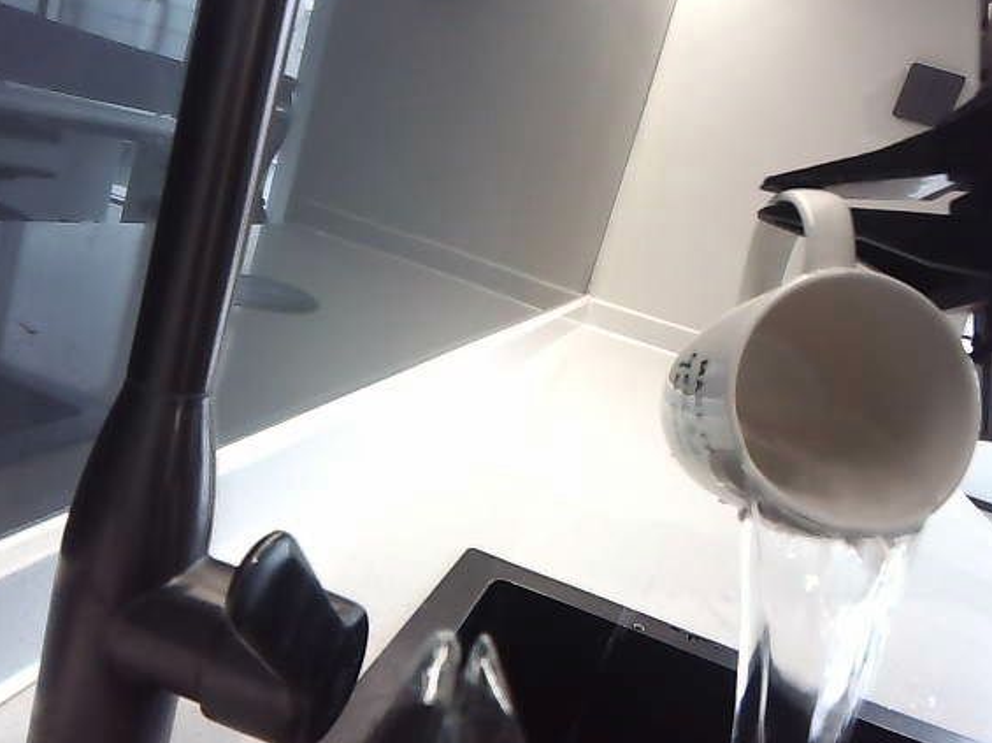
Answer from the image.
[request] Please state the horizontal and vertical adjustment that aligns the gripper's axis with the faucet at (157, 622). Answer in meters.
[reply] left: 0.101 m and down: 0.100 m
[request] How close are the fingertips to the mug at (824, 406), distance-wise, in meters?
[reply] 0.239 m
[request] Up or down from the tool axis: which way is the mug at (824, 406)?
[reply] down
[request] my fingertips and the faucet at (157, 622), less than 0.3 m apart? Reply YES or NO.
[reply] YES
